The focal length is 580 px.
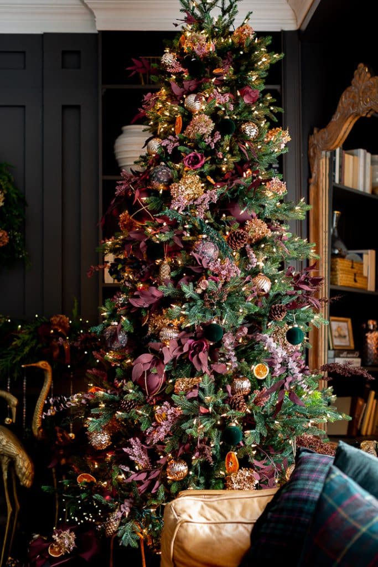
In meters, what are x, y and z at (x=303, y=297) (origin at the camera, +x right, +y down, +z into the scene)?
(0.43, 0.05, 2.18)

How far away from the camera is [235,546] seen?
125cm

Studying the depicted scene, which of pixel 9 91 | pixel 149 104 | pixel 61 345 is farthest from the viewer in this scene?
pixel 9 91

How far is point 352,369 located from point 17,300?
1900 mm

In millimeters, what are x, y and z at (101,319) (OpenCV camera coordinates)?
(-478, 194, 3148)

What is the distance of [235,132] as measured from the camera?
2182mm

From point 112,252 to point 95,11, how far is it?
5.26 feet

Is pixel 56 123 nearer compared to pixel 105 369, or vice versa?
pixel 105 369

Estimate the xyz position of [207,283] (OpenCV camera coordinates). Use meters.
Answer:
(0.06, 0.00, 1.94)

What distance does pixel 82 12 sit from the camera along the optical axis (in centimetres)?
326

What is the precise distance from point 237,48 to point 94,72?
134 cm

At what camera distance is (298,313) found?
2107mm

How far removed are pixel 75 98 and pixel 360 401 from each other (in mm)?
2337

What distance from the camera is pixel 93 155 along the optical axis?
3.29 metres

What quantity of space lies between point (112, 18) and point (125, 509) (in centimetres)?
252

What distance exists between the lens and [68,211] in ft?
10.8

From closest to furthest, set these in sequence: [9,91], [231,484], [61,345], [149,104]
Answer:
[231,484], [149,104], [61,345], [9,91]

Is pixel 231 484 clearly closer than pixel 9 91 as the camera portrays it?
Yes

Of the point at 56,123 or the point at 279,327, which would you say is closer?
the point at 279,327

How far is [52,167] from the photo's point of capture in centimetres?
327

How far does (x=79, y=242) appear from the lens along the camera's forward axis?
3277 mm

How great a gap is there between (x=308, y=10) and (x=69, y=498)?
8.73 feet

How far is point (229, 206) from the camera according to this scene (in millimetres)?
2107
